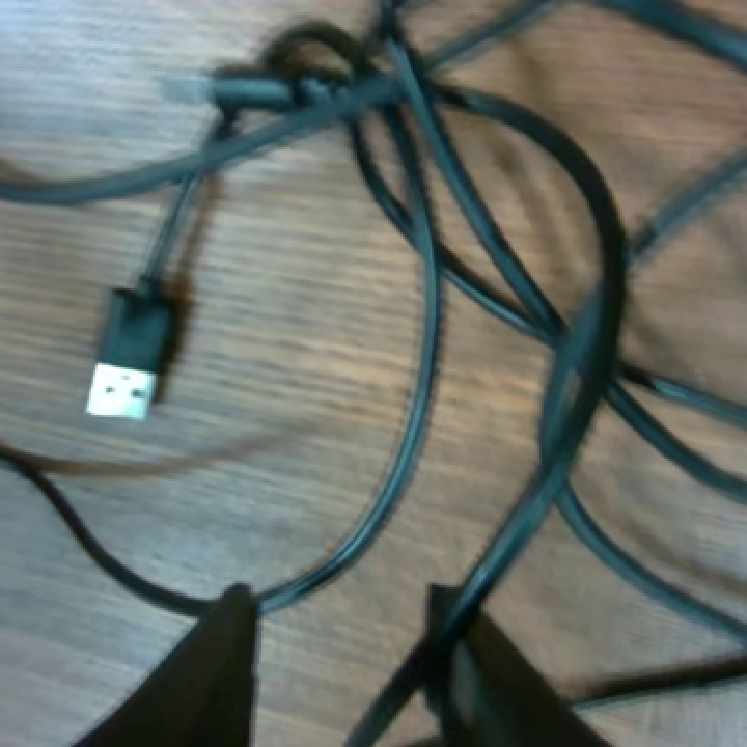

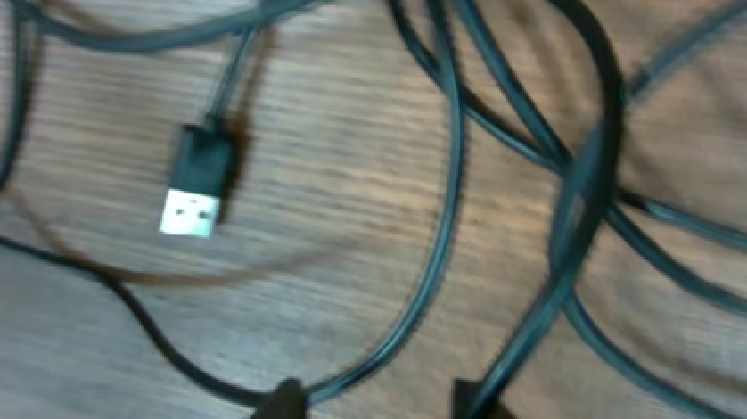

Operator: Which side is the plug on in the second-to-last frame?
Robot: left
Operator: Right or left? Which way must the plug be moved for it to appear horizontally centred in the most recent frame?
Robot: right
